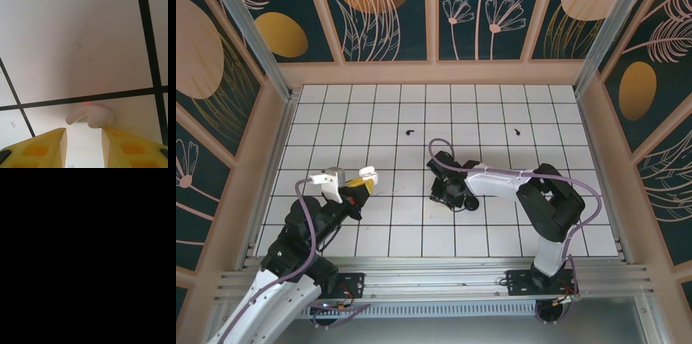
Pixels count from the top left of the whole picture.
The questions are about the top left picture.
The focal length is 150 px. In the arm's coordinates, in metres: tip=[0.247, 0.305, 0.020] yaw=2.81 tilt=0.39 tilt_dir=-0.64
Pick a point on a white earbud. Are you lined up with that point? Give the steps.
White earbud: pixel (91, 116)
Going straight down, the gripper lands at: (88, 127)
Error right in the image ≈ 0.002 m
Error up in the image ≈ 0.010 m
Image right, in the arm's axes = (cos(yaw), sin(yaw)) = (cos(2.81), sin(2.81)) = (-0.946, 0.326)
Image up, in the arm's axes = (-sin(yaw), cos(yaw)) = (-0.326, -0.946)
Move = error right × image right + error up × image up = 0.002 × (-0.946, 0.326) + 0.010 × (-0.326, -0.946) = (-0.005, -0.009) m
Goal = tip + move = (0.247, 0.305) + (-0.005, -0.009) = (0.242, 0.296) m
Distance to move = √((-0.005)² + (-0.009)²) = 0.010 m
Lined up (within 0.02 m)? 0.010 < 0.02, so yes
